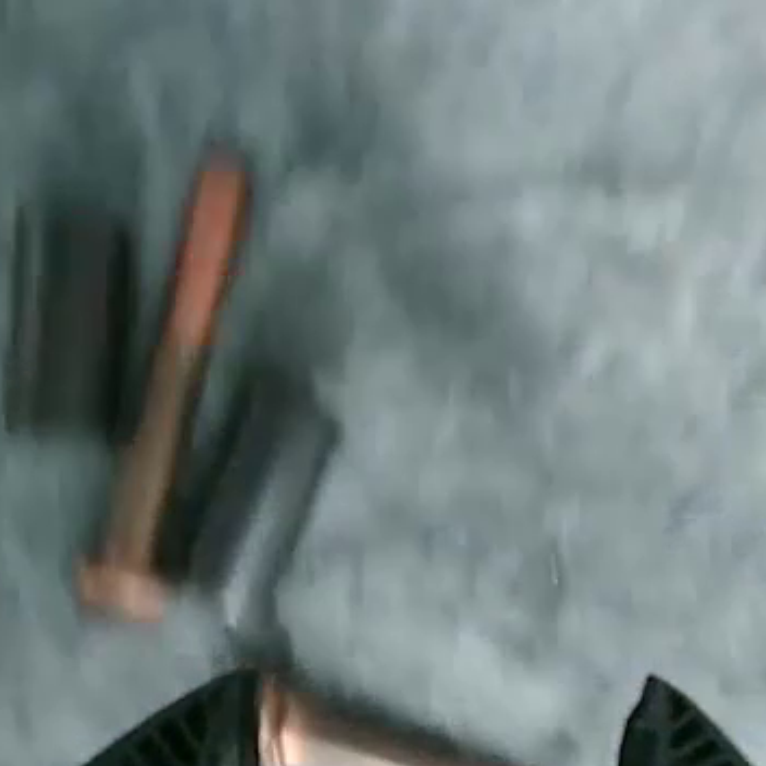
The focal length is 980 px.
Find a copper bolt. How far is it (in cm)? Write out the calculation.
Pixel: (120, 582)
Edges: (114, 616), (210, 157)
Size in the image = √((210 − 114)² + (616 − 157)²) = 469 px
True size ≈ 7.6 cm
Depth = focal length × true size ÷ size in the image = 980 × 7.6 ÷ 469 = 15.9 cm
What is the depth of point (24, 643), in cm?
17.4
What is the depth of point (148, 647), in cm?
17.3
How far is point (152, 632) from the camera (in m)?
0.173
